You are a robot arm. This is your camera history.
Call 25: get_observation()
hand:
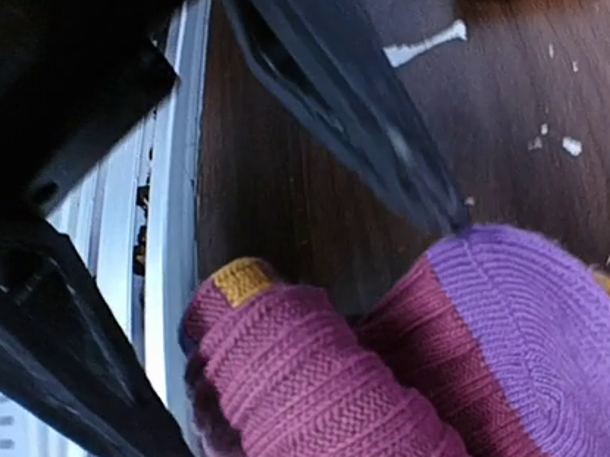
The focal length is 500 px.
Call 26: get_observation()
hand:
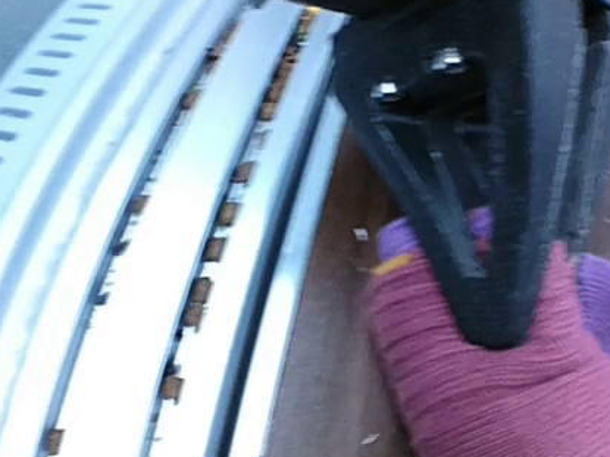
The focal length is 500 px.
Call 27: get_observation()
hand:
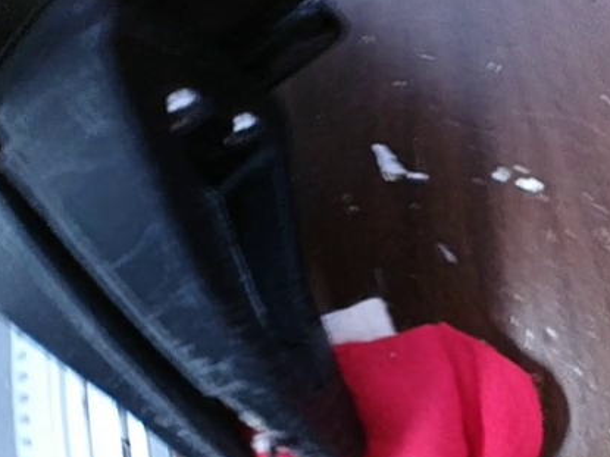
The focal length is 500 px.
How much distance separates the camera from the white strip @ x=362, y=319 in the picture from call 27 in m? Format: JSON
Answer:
{"answer_m": 0.109}
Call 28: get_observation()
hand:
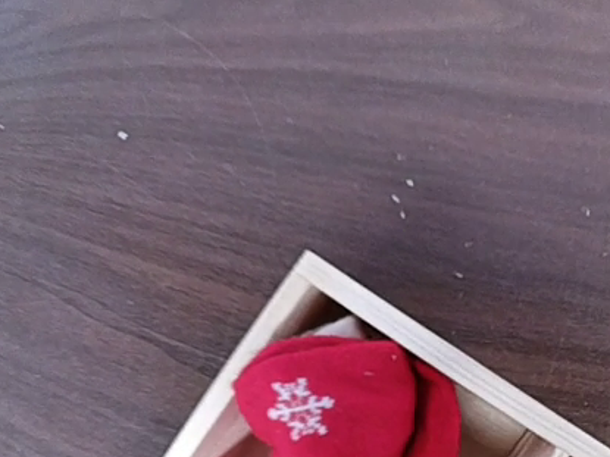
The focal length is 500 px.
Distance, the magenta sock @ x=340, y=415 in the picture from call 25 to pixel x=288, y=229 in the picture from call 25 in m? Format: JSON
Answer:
{"answer_m": 0.085}
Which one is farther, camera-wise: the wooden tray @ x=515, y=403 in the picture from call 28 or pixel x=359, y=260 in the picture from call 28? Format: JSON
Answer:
{"answer": "pixel x=359, y=260 in the picture from call 28"}
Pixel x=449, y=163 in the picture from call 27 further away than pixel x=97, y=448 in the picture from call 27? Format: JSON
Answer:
{"answer": false}
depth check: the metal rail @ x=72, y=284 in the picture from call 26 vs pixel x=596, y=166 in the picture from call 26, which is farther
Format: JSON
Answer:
{"answer": "metal rail @ x=72, y=284 in the picture from call 26"}
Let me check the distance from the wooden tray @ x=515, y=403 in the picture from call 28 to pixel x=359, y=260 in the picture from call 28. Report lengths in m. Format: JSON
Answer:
{"answer_m": 0.087}
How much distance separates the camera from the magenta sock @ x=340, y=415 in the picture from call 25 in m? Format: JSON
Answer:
{"answer_m": 0.079}
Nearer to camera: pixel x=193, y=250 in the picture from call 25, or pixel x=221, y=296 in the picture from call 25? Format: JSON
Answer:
{"answer": "pixel x=221, y=296 in the picture from call 25"}
